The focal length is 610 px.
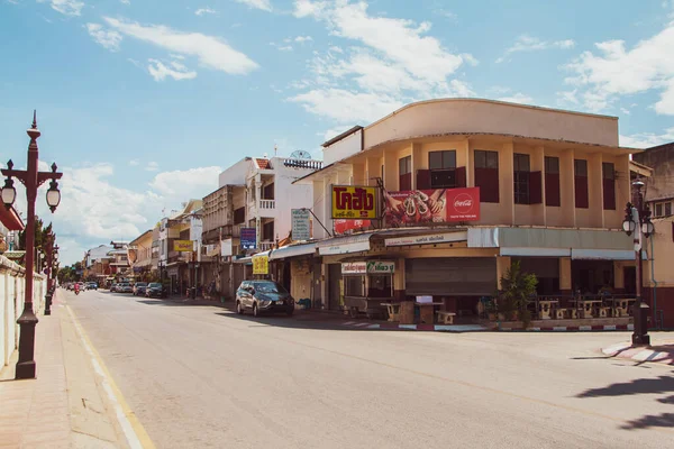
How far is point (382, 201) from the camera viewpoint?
1107 inches

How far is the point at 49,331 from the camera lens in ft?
69.1

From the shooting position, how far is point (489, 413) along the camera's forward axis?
8039 mm

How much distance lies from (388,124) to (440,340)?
13682 millimetres

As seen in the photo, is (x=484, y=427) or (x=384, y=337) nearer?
(x=484, y=427)

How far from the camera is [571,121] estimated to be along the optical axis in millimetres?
28281

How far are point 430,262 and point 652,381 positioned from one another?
1538 cm

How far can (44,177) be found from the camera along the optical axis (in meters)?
12.0

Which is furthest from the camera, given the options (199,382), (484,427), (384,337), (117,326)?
(117,326)

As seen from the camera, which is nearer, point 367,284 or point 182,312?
point 367,284

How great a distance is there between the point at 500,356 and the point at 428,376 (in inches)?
172

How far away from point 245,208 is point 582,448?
1817 inches

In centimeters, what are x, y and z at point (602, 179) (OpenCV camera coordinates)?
(1238, -212, 2850)

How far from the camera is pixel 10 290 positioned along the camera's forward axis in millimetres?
13617

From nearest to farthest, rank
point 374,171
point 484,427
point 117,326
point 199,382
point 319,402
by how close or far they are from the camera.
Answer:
point 484,427
point 319,402
point 199,382
point 117,326
point 374,171

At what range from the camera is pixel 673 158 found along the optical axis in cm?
3725

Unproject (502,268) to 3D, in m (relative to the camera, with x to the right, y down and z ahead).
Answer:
(6.87, 1.84, 25.36)

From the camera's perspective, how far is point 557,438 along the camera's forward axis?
22.3ft

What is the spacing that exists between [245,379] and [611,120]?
24.8m

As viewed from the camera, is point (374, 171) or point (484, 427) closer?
point (484, 427)

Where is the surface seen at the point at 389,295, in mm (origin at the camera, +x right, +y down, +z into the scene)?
(2391, 3265, 27984)

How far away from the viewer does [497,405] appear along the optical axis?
8.55 meters

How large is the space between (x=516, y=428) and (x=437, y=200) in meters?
18.4
